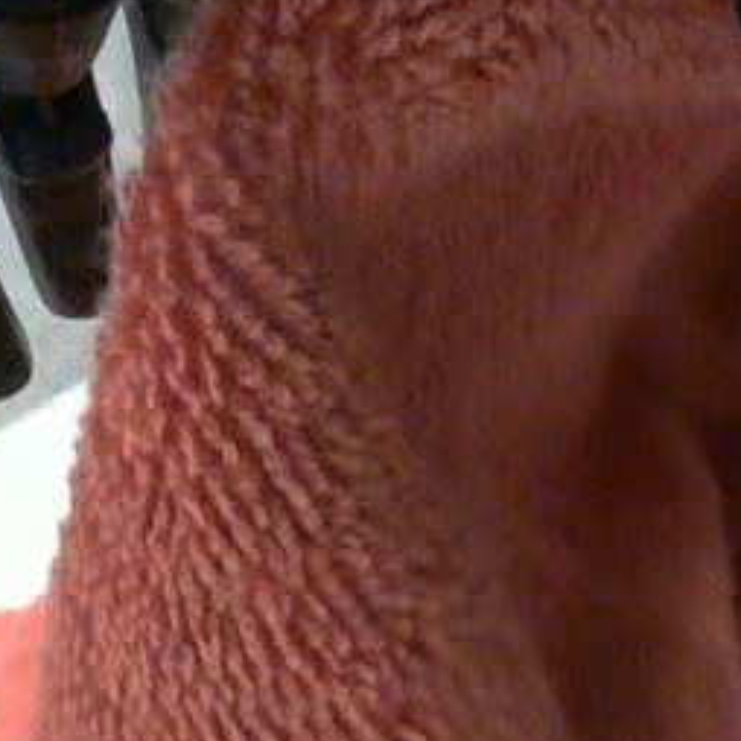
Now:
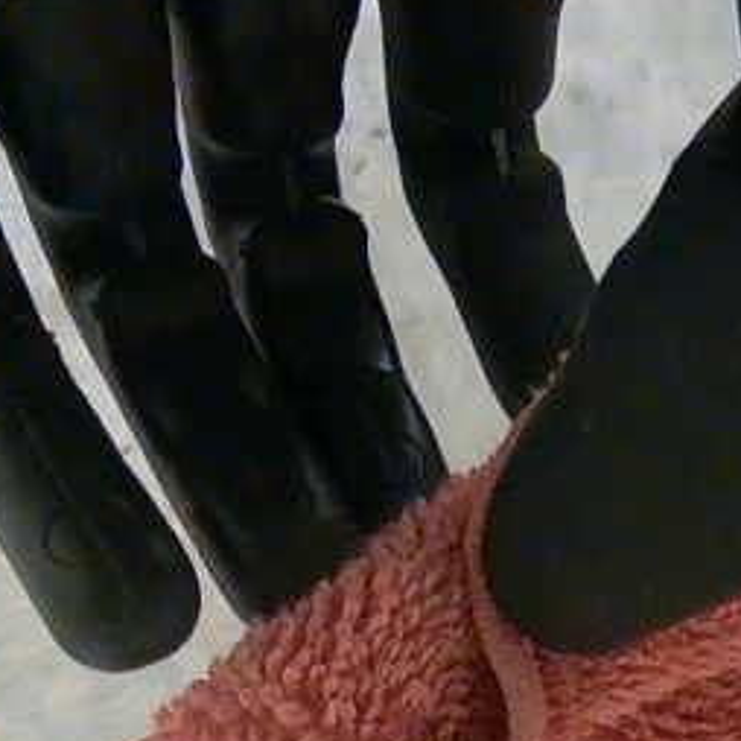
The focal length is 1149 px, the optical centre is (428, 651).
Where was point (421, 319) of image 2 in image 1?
out of view
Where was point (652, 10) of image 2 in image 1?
out of view
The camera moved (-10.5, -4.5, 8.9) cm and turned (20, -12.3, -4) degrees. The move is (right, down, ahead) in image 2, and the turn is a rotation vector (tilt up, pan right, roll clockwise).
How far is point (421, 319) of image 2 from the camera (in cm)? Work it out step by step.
Same point in image 1: out of view, so can't triangulate
Estimated depth ≈ 67.2 cm
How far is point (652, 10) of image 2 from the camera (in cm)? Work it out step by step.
Same point in image 1: out of view, so can't triangulate
Estimated depth ≈ 70.2 cm
